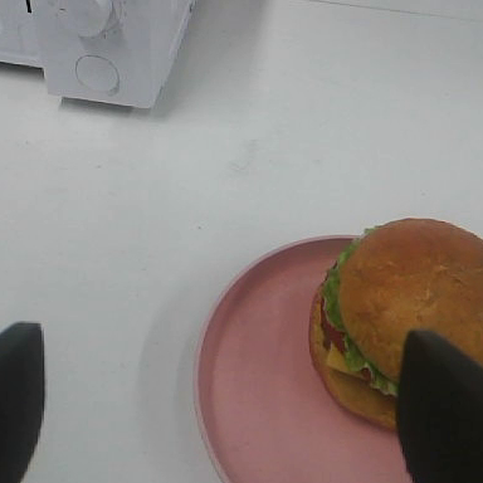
Want to know: the microwave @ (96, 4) or the burger, nearer the gripper tips? Format: JSON
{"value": "burger"}

